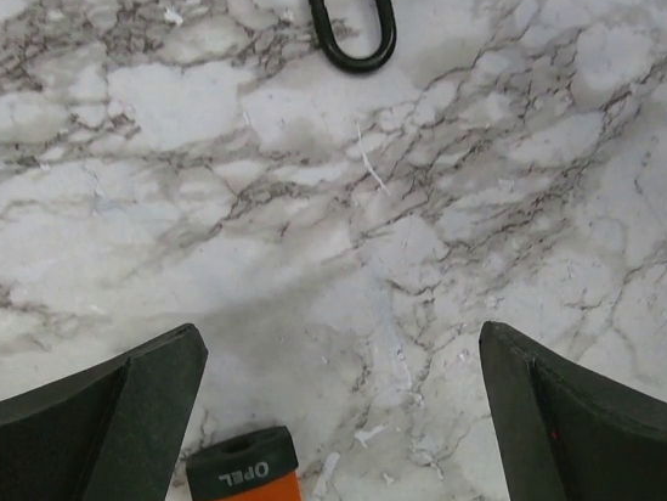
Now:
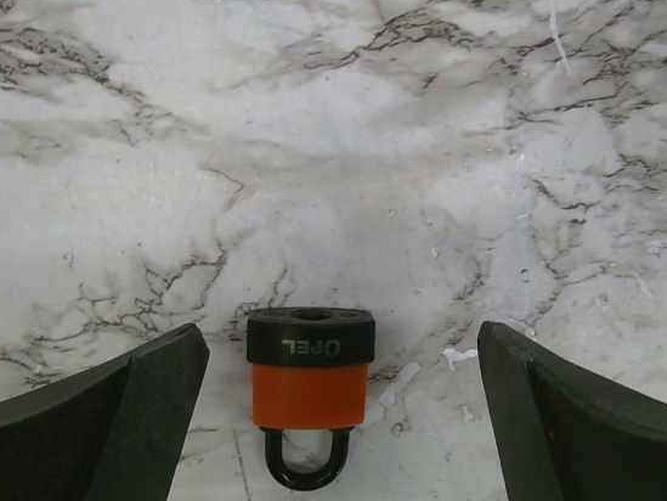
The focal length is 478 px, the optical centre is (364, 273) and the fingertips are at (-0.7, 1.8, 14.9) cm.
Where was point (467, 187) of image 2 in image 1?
[336, 302]
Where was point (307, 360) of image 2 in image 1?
[244, 486]
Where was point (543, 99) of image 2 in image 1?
[375, 218]
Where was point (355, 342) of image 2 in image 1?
[279, 457]
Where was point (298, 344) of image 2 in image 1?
[232, 476]
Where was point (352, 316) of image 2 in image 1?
[272, 436]
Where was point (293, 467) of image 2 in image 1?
out of view
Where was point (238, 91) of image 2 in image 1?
[129, 281]
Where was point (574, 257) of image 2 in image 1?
[434, 329]
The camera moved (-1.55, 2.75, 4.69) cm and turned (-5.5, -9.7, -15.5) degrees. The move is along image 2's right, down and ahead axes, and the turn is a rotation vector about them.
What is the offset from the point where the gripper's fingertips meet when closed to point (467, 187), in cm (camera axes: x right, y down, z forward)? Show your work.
Same point in image 1: (336, 302)
Lens distortion: small
With the camera's turn undone = (336, 302) rotated by (5.5, 9.7, 15.5) degrees = (416, 259)
Parallax in y = 259 − 187 = 72 px
Pixels from centre = 259 − 273 = -14 px
Depth = (focal length × move down − pixels from centre × move ahead) ÷ parallax = (478 × 2.75 − (-14) × 4.69) ÷ 72 = (1314.5 − (-65.66)) ÷ 72 = 1380.16 ÷ 72 = 19.2 cm
Right of the camera = (x − centre x) × depth ÷ focal length = (467 − 364) × 19.2 ÷ 478 = 4.1 cm
Down from the camera = (y − centre y) × depth ÷ focal length = (187 − 273) × 19.2 ÷ 478 = -3.5 cm
From the fingertips = (right, down, depth) − fingertips = (4.1, -3.5, 19.2) − (-0.7, 1.8, 14.9) = (4.8, -5.3, 4.3) cm
Between the fingers? no
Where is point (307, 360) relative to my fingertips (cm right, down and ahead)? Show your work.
Same point in image 1: (244, 486)
Lens distortion: small
With the camera's turn undone = (244, 486) rotated by (5.5, 9.7, 15.5) degrees = (286, 401)
Parallax in y = 401 − 360 = 41 px
Pixels from centre = 401 − 273 = 128 px
Depth = (focal length × move down − pixels from centre × move ahead) ÷ parallax = (478 × 2.75 − 128 × 4.69) ÷ 41 = (1314.5 − 600.32) ÷ 41 = 714.18 ÷ 41 = 17.4 cm
Right of the camera = (x − centre x) × depth ÷ focal length = (307 − 364) × 17.4 ÷ 478 = -2.1 cm
Down from the camera = (y − centre y) × depth ÷ focal length = (360 − 273) × 17.4 ÷ 478 = 3.2 cm
From the fingertips = (right, down, depth) − fingertips = (-2.1, 3.2, 17.4) − (-0.7, 1.8, 14.9) = (-1.4, 1.4, 2.5) cm
Between the fingers? no
